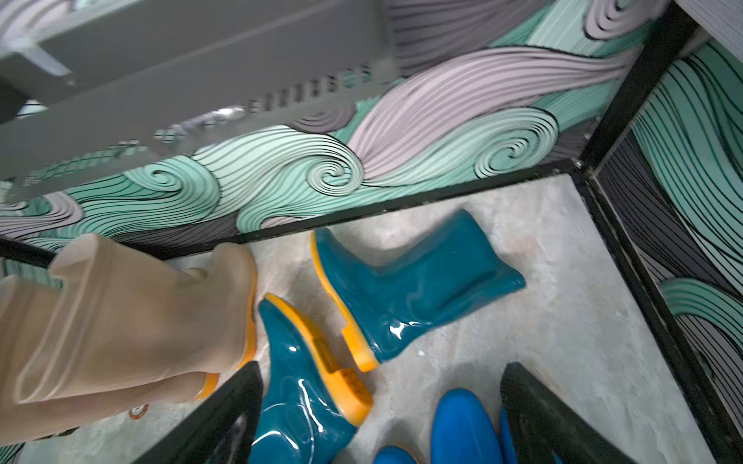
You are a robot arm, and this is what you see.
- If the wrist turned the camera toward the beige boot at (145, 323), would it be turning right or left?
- left
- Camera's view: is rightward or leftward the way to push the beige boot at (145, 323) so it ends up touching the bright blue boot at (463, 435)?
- rightward
